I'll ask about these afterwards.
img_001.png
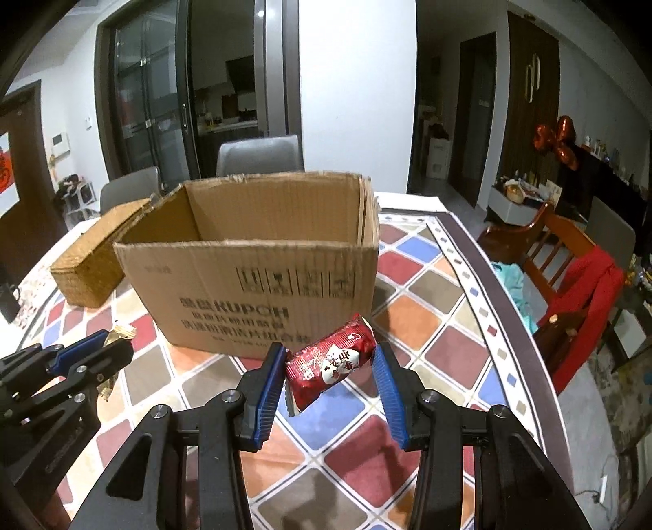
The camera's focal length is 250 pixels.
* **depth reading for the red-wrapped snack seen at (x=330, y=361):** 11.5 centimeters
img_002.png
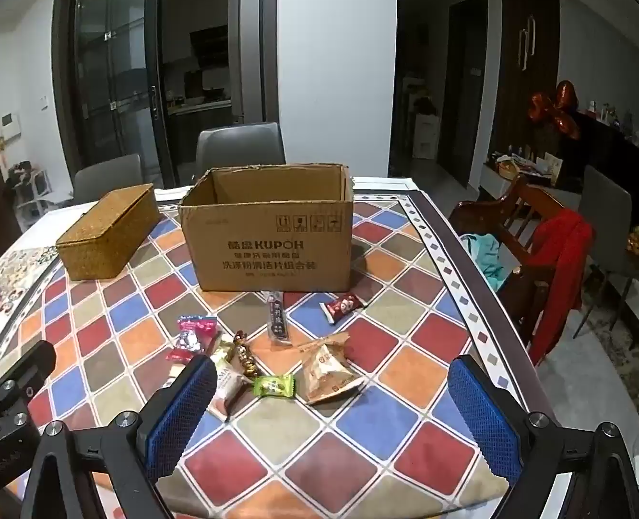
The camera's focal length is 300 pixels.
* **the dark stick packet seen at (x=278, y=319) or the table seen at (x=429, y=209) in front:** the dark stick packet
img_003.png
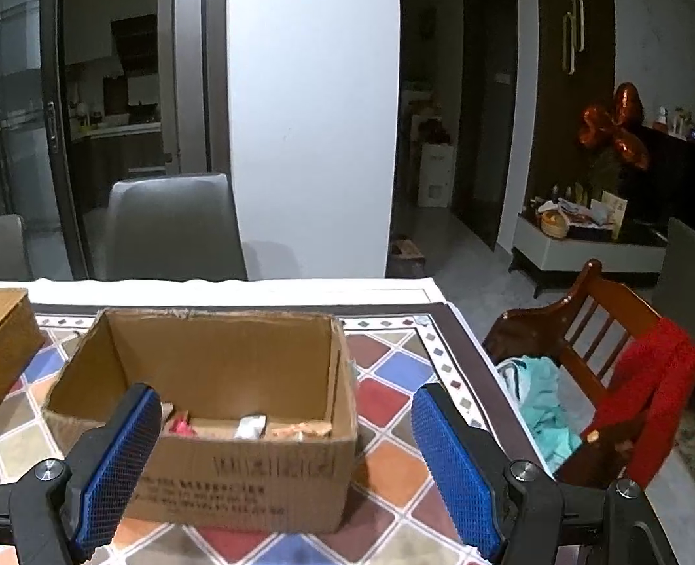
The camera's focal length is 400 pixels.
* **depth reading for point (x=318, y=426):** 42.3 centimeters
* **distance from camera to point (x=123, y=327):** 35.3 centimeters
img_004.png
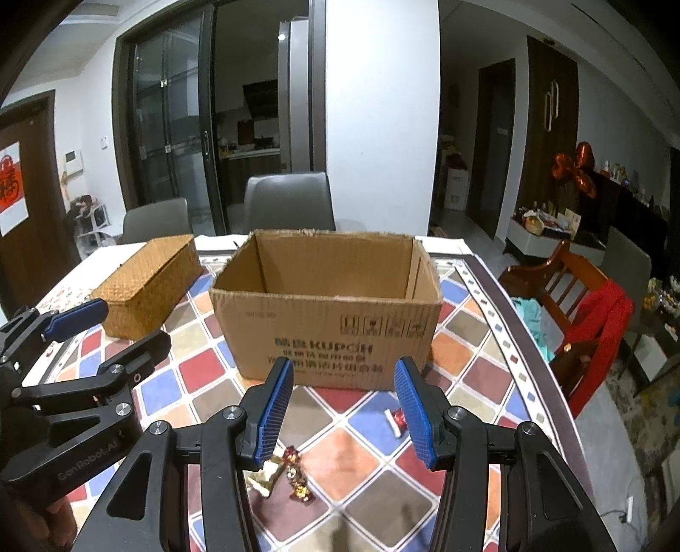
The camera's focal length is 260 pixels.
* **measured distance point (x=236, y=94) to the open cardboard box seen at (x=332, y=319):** 389.3 centimeters
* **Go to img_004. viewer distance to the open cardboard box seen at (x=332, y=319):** 24.2 centimeters
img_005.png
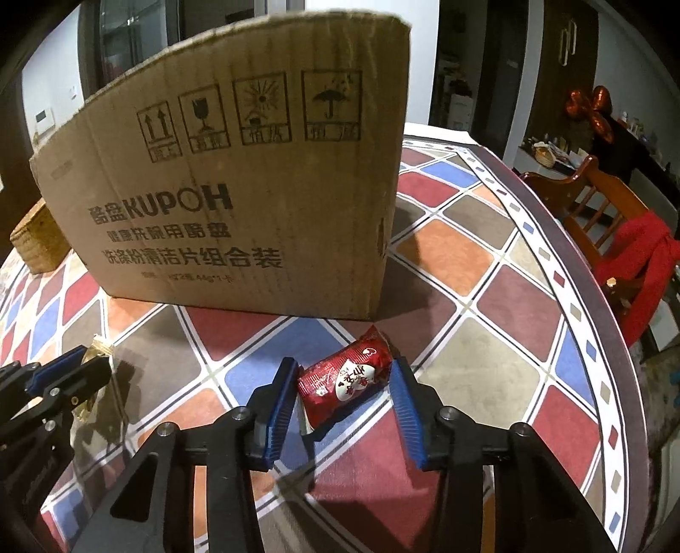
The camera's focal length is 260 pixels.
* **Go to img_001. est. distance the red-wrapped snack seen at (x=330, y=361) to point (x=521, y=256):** 77.3 centimeters
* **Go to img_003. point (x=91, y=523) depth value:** 5.6 centimeters
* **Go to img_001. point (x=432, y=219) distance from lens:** 52.2 centimeters
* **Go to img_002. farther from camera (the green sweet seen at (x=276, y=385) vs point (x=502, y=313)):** point (x=502, y=313)
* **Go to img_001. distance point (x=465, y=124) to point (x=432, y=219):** 304.2 centimeters
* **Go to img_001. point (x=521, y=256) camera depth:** 60.5 centimeters
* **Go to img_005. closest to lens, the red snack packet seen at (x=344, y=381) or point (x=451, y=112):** the red snack packet seen at (x=344, y=381)
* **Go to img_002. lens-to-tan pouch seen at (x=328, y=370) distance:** 29.7 centimeters
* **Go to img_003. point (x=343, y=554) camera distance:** 30.1 centimeters
